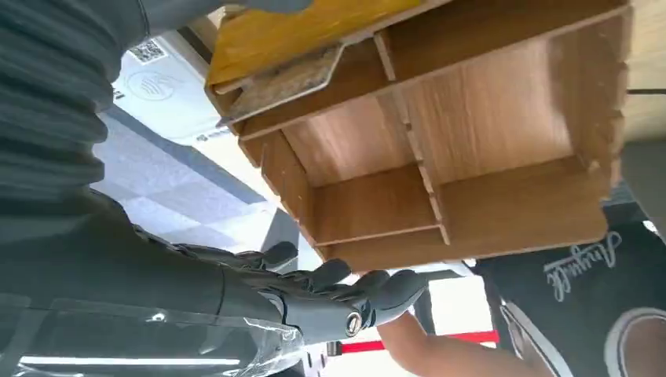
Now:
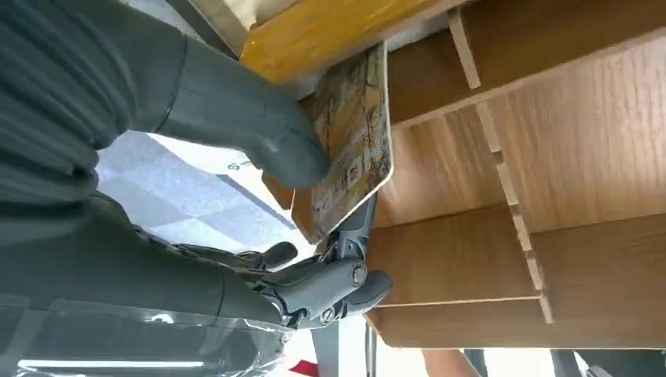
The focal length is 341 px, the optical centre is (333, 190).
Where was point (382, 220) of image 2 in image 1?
[331, 178]
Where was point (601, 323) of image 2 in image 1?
[478, 241]
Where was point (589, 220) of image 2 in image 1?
[476, 173]
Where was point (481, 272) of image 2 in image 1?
[402, 212]
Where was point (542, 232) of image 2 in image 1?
[444, 183]
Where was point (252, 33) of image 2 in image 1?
[223, 29]
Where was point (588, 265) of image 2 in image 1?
[474, 204]
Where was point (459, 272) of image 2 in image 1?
[387, 213]
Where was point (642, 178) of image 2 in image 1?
[506, 142]
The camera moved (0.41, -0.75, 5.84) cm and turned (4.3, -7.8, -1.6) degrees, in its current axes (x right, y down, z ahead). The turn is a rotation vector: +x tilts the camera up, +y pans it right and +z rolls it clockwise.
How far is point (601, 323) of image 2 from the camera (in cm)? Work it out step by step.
In image 1: (478, 241)
Lens distortion: small
Without the rotation = (478, 241) rotated by (-4.3, 7.8, 1.6) degrees = (537, 277)
Parallax in x = 537 - 601 = -64 px
Pixels from centre = 537 - 333 = 204 px
Depth = (focal length · move right - pixels from centre · move ahead) / parallax = (341 · 0.41 - 204 · 5.84) / (-64) = (139.81 - 1191.36) / (-64) = -1051.55 / (-64) = 16.4 cm
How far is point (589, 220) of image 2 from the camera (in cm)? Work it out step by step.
In image 1: (476, 173)
Lens distortion: small
Without the rotation = (476, 173) rotated by (-4.3, 7.8, 1.6) degrees = (534, 203)
Parallax in x = 534 - 589 = -55 px
Pixels from centre = 534 - 333 = 201 px
Depth = (focal length · move right - pixels from centre · move ahead) / parallax = (341 · 0.41 - 201 · 5.84) / (-55) = (139.81 - 1173.84) / (-55) = -1034.03 / (-55) = 18.8 cm
